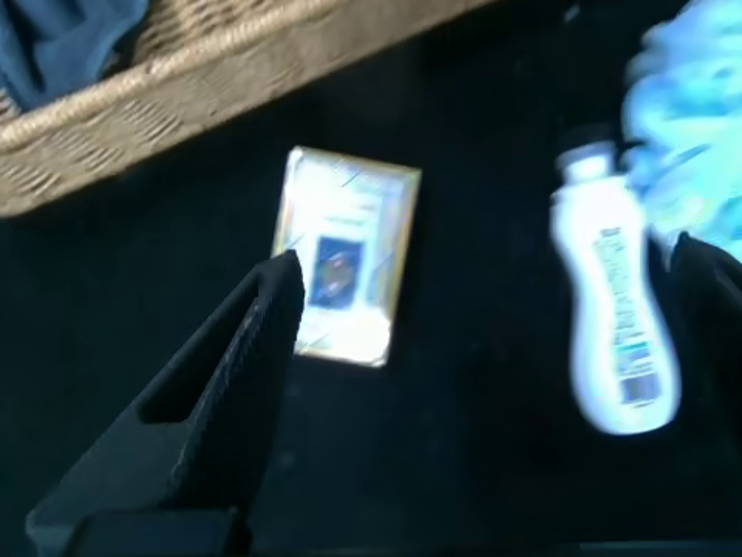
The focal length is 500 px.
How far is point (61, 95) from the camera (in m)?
0.216
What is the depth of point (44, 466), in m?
0.254
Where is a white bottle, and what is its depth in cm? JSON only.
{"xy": [626, 364], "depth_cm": 23.3}
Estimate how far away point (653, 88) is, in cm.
20.3
